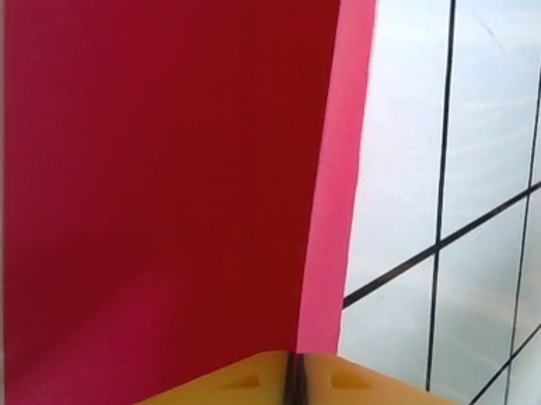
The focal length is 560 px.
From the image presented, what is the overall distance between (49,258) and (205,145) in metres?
0.039

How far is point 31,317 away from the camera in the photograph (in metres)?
0.101

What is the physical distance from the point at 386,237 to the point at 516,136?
0.372 ft

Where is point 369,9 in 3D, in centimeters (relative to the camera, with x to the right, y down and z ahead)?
(2.8, -5.5, 15.3)

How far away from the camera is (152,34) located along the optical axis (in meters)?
0.106

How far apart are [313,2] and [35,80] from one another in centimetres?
7.2

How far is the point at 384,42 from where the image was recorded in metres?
0.162

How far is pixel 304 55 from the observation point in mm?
137

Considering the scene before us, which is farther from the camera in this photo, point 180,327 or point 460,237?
point 460,237

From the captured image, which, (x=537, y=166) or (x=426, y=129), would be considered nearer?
(x=426, y=129)

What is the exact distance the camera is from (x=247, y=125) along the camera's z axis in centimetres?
12.9

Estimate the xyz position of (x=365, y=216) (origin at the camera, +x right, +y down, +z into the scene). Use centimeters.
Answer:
(3.0, 0.4, 17.4)

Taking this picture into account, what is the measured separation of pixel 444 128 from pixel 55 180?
148mm

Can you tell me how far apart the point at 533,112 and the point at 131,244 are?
227mm

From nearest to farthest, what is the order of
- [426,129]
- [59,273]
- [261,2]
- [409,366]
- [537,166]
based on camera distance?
1. [59,273]
2. [261,2]
3. [426,129]
4. [409,366]
5. [537,166]

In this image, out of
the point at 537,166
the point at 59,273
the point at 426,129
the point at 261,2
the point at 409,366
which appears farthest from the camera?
the point at 537,166

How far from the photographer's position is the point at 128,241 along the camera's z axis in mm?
112

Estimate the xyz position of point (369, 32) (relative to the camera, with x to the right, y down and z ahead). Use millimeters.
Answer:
(28, -49, 156)

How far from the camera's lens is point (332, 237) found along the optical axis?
163 mm

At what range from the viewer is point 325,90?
14.6 centimetres

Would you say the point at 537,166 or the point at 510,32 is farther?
the point at 537,166

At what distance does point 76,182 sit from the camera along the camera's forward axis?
3.98 inches

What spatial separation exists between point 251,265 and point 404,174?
0.239ft
